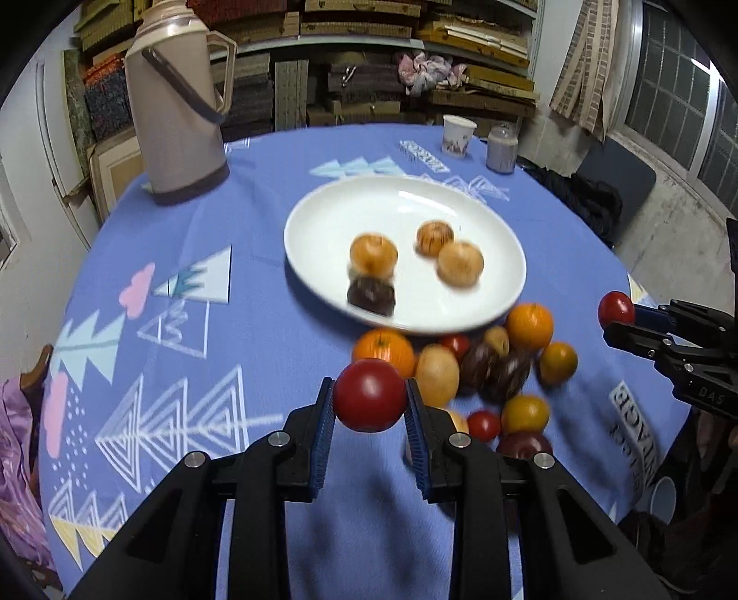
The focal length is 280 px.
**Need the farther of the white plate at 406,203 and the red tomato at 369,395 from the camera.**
the white plate

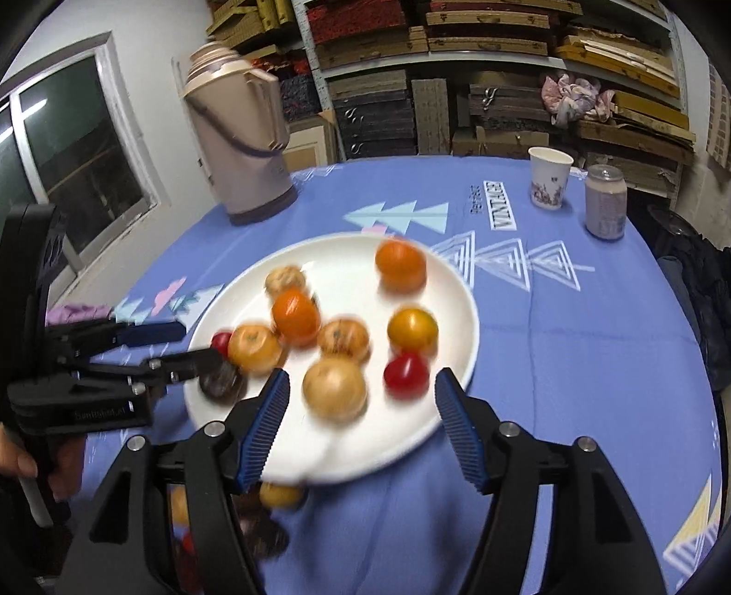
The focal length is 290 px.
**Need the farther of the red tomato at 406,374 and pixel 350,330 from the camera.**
pixel 350,330

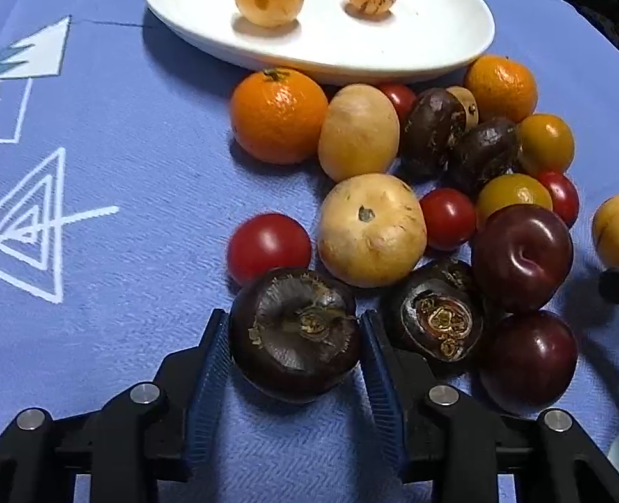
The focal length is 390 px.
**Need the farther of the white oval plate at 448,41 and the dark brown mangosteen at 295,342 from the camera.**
the white oval plate

